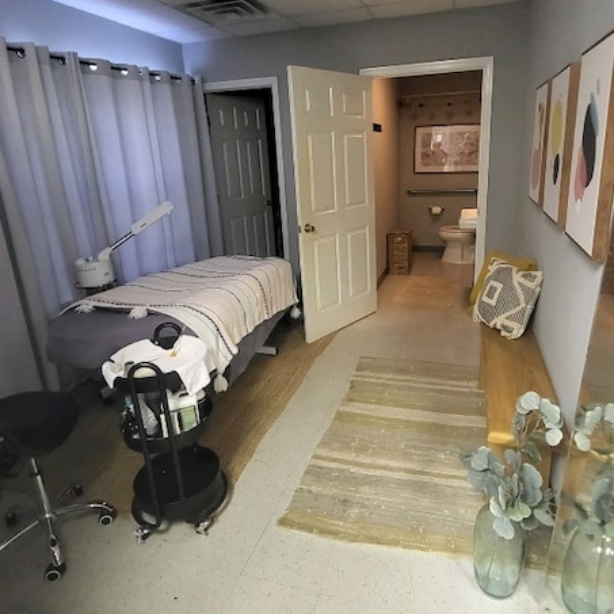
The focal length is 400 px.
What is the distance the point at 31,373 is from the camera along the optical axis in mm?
2446

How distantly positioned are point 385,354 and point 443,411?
29.0 inches

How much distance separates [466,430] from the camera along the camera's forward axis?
215cm

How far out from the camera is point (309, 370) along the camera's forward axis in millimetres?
2874

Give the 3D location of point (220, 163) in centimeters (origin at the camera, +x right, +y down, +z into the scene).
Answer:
(-81, -138, 379)

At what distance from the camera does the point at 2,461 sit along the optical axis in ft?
7.35

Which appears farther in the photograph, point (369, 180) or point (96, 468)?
point (369, 180)

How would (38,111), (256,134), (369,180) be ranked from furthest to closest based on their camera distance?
(256,134)
(369,180)
(38,111)

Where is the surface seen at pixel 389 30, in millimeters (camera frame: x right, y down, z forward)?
(668, -2226, 3003)

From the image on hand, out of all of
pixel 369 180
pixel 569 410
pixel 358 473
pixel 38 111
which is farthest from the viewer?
pixel 369 180

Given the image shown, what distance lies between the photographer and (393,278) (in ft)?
15.3

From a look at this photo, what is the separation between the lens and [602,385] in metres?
1.06

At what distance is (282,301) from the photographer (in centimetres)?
290

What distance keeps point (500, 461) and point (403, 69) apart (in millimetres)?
2989

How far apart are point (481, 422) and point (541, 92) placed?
72.9 inches

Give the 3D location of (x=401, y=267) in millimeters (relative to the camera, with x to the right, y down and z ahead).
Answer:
(1155, -492, 4734)

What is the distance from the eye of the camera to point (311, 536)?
170 centimetres

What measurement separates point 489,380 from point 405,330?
5.07 ft

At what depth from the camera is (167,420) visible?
1.57m

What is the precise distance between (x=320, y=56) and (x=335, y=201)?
1.30m

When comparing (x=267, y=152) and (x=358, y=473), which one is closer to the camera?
(x=358, y=473)

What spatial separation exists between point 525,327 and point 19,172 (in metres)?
2.90

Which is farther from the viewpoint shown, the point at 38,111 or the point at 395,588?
the point at 38,111
